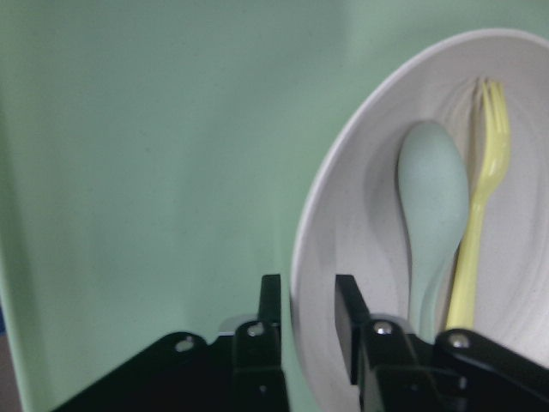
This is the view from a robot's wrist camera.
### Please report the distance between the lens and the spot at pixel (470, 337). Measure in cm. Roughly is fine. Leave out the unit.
11

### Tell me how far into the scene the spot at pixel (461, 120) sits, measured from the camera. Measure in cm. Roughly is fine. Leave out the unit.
18

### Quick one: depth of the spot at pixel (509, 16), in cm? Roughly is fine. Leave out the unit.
20

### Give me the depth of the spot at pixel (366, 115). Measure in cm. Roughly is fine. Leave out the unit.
17

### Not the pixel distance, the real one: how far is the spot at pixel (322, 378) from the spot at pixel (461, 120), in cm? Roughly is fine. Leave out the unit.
13

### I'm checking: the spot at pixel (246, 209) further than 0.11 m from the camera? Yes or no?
yes

